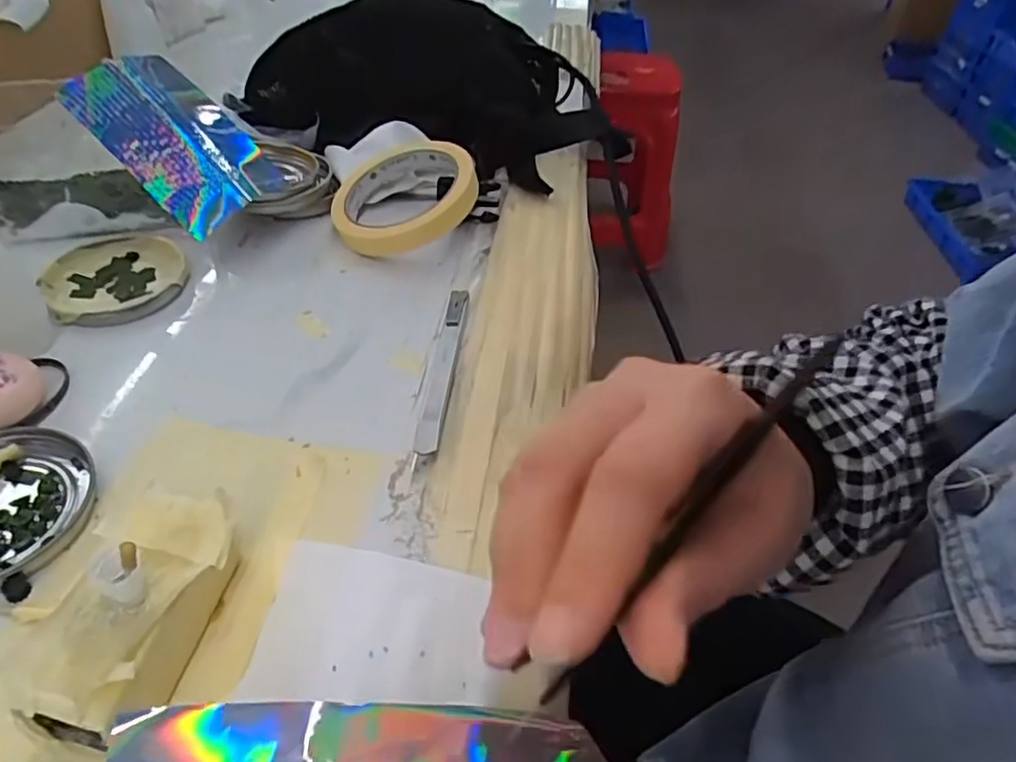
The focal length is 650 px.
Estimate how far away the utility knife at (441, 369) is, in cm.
33.7
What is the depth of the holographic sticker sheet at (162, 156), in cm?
39.8
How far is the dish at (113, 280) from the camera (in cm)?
39.0
